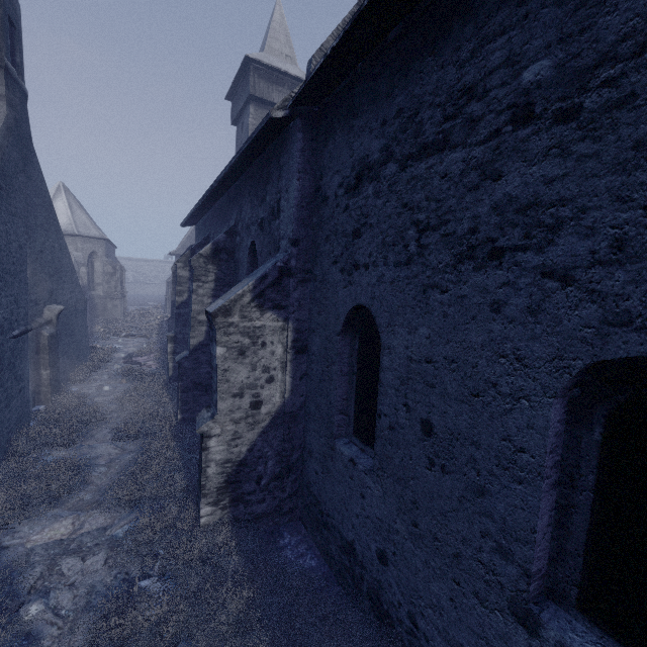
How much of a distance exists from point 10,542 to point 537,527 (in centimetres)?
756

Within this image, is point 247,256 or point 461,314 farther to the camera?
point 247,256

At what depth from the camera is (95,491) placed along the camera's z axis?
666 centimetres

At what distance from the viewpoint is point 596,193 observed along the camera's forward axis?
202cm

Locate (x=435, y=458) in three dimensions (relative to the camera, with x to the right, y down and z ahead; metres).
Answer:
(1.10, 1.33, 3.20)

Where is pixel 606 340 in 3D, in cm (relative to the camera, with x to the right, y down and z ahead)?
(173, 10, 199)

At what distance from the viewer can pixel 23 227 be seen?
9.12 meters

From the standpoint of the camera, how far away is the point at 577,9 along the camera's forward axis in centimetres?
209

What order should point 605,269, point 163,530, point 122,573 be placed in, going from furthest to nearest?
point 163,530
point 122,573
point 605,269

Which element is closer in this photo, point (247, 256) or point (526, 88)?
point (526, 88)

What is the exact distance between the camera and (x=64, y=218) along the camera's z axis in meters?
27.1

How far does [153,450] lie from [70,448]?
7.97 feet

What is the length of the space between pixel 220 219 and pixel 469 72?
9.34m

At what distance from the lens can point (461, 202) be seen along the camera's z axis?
114 inches

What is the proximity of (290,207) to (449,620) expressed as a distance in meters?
5.61

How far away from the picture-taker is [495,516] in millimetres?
2639

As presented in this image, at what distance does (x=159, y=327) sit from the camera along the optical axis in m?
26.5

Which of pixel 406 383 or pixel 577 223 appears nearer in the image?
pixel 577 223

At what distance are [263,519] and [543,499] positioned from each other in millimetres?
4979

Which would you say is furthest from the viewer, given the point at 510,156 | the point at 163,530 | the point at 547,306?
the point at 163,530

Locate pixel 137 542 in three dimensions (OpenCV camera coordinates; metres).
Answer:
(-2.91, 3.44, 5.08)

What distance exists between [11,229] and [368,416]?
9883 mm

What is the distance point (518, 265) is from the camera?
8.05 ft
